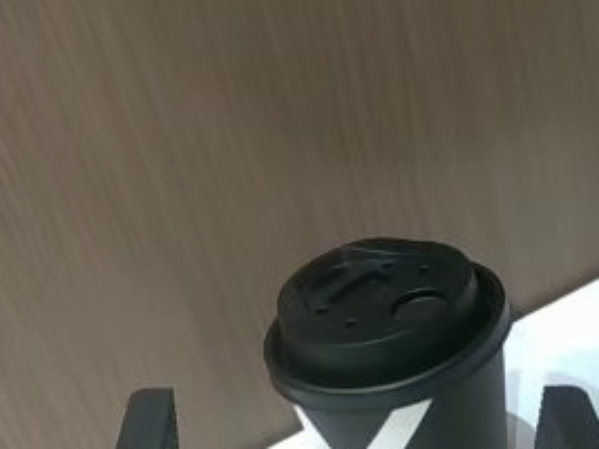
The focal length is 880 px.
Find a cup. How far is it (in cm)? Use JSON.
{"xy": [385, 338], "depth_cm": 28.6}
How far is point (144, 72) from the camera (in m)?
0.354
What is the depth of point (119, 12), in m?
0.343
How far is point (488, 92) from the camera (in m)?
0.425
